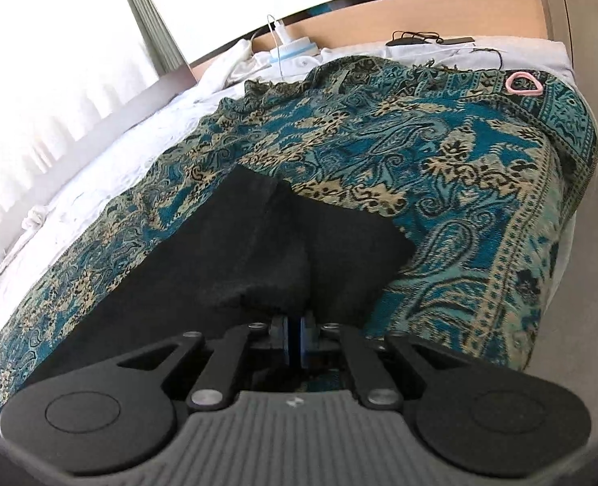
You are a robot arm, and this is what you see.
Distance from the spot at pixel column 248, row 179 to the spot at pixel column 240, row 478 in centimeters? Answer: Approximately 27.0 centimeters.
Hey, which is nearer the camera, the spot at pixel column 196, row 70 or the spot at pixel column 248, row 179? Answer: The spot at pixel column 248, row 179.
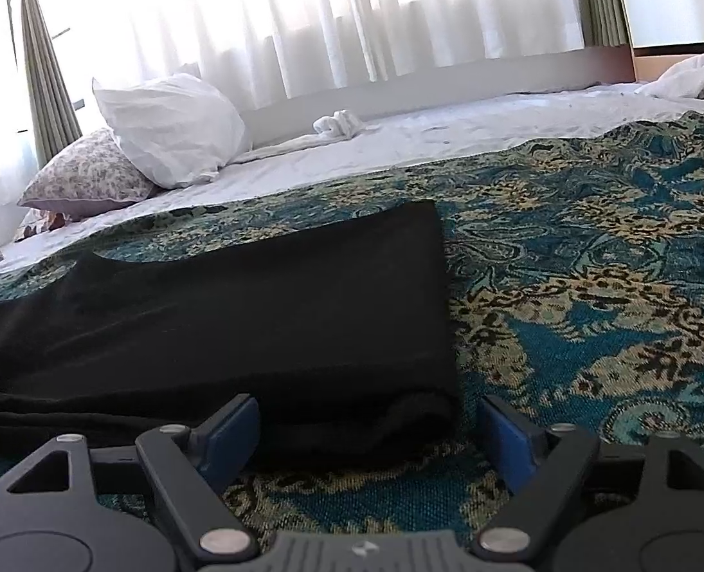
Distance from the spot at pixel column 533, row 531 to the spot at pixel column 500, row 82 in centimeters? Answer: Approximately 176.4 centimeters.
Hey, which is nearer the camera, the spot at pixel column 533, row 531 or the spot at pixel column 461, row 518? Answer: The spot at pixel column 533, row 531.
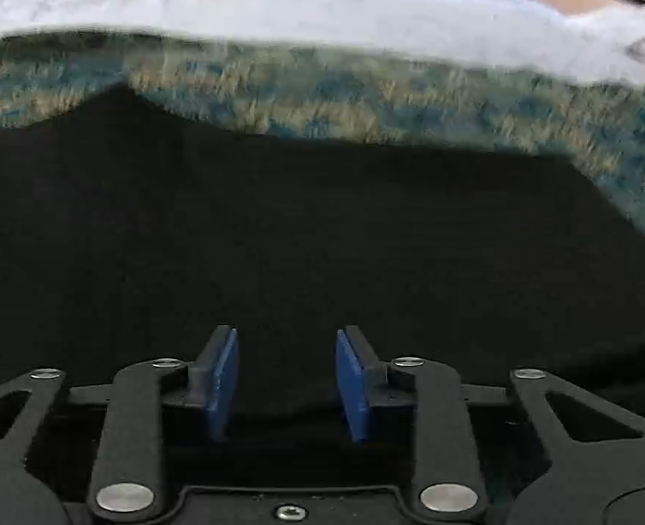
Distance from the spot at pixel column 46, row 35 to the spot at pixel column 37, row 158 in centimeters? Answer: Approximately 26.1 centimeters.
Hey, which is nearer the camera, the spot at pixel column 541, row 509 or the spot at pixel column 46, row 35? Answer: The spot at pixel column 541, row 509.
